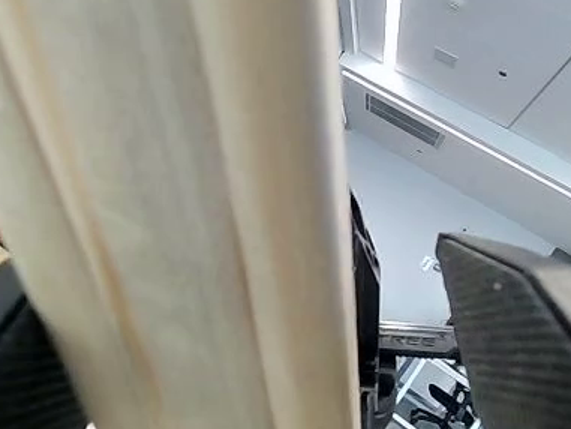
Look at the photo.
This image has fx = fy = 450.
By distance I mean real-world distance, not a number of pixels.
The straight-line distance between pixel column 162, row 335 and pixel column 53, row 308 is 1.6 cm.
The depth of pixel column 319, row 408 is 6.2 cm.
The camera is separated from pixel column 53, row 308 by 6.1 cm.
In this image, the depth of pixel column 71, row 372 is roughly 6.7 cm.
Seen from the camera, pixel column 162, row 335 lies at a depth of 5.8 cm.
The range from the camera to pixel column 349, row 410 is 6.4 cm.
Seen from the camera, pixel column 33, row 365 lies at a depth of 6.3 cm.
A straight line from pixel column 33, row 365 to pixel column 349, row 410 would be 4.5 cm long.
